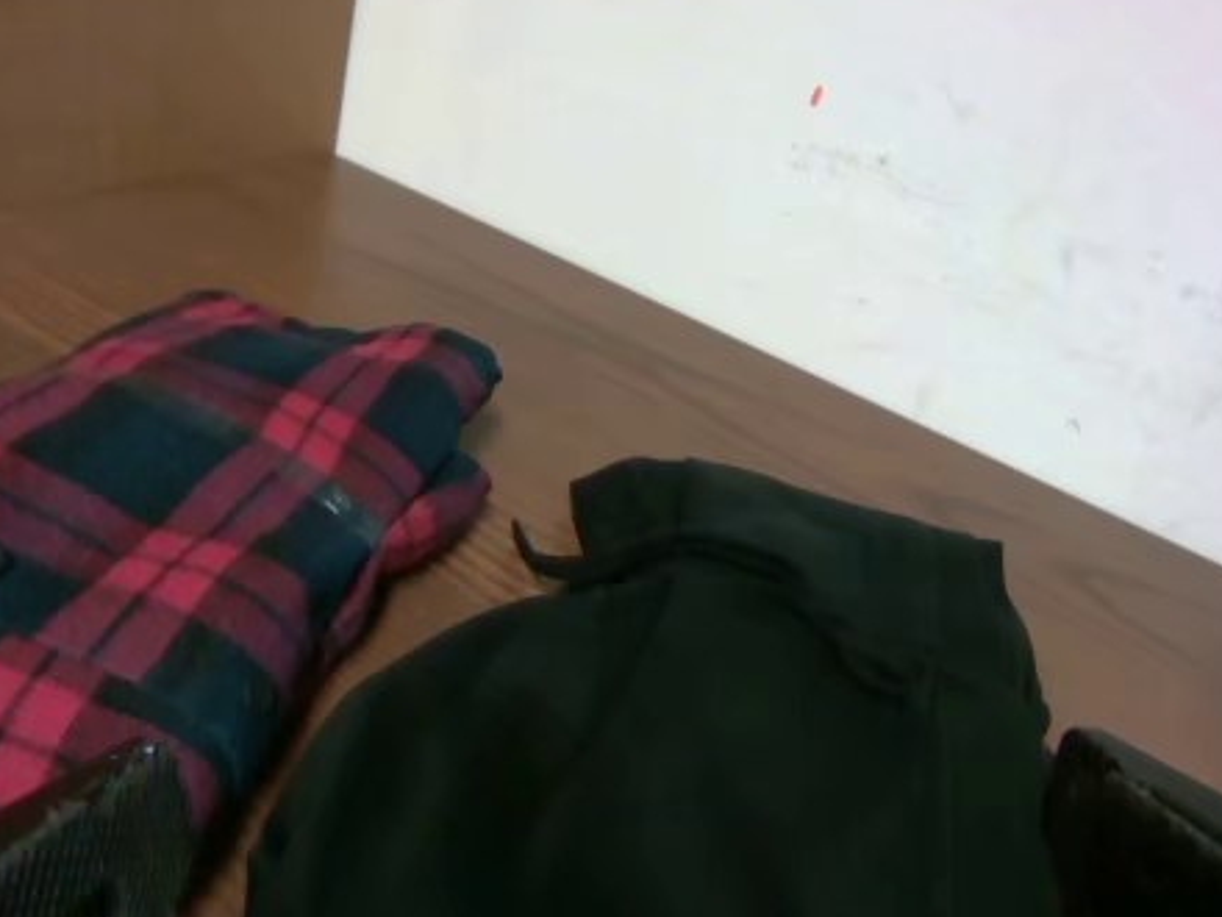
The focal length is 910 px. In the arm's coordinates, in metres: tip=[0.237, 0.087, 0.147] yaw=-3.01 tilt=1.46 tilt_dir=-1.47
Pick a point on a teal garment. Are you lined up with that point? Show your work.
Teal garment: pixel (706, 762)
Where the gripper would land, going straight down: below the image
Gap right in the image ≈ 0.066 m
Gap up in the image ≈ 0.104 m
Image right, in the arm's axes = (cos(yaw), sin(yaw)) = (cos(-3.01), sin(-3.01)) = (-0.991, -0.131)
Image up, in the arm's axes = (-sin(yaw), cos(yaw)) = (0.131, -0.991)
Move = gap right × image right + gap up × image up = 0.066 × (-0.991, -0.131) + 0.104 × (0.131, -0.991) = (-0.052, -0.112) m
Target = tip + move = (0.237, 0.087) + (-0.052, -0.112) = (0.185, -0.025) m
Length of the move = √((-0.052)² + (-0.112)²) = 0.123 m
Lined up (within 0.02 m)? 0.123 ≥ 0.02, so no
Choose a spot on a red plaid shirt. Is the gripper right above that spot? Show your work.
Red plaid shirt: pixel (70, 573)
Where the gripper would land, going straight down: below the image
Gap right in the image ≈ -0.112 m
Gap up in the image ≈ 0.123 m
Image right, in the arm's axes = (cos(yaw), sin(yaw)) = (cos(-3.01), sin(-3.01)) = (-0.991, -0.131)
Image up, in the arm's axes = (-sin(yaw), cos(yaw)) = (0.131, -0.991)
Move = gap right × image right + gap up × image up = -0.112 × (-0.991, -0.131) + 0.123 × (0.131, -0.991) = (0.127, -0.107) m
Target = tip + move = (0.237, 0.087) + (0.127, -0.107) = (0.364, -0.020) m
Length of the move = √(0.127² + (-0.107)²) = 0.166 m
Lined up (within 0.02 m)? 0.166 ≥ 0.02, so no
